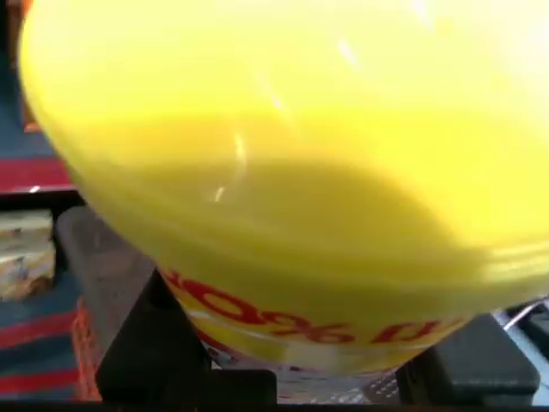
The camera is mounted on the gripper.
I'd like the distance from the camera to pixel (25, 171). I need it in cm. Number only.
46.6
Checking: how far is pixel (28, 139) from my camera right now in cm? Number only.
46.8
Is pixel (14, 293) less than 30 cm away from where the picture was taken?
No
